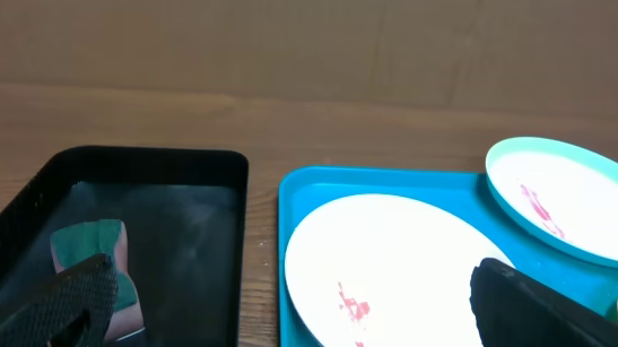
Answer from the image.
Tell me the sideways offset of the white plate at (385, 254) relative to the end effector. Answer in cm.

Roughly 7.9 centimetres right for the white plate at (385, 254).

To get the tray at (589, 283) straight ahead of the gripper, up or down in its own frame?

For pointing at the tray at (589, 283), the required vertical shift in the gripper frame is down.

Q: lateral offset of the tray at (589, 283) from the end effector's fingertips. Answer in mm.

Around 254 millimetres right.

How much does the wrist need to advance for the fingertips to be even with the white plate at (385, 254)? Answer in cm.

It's 17.4 centimetres.

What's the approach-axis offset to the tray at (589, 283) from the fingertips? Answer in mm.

Around 159 millimetres to go.

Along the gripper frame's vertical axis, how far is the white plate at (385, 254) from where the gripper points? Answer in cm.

The gripper's vertical error to the white plate at (385, 254), expressed in its own frame, is 15.5 centimetres down.

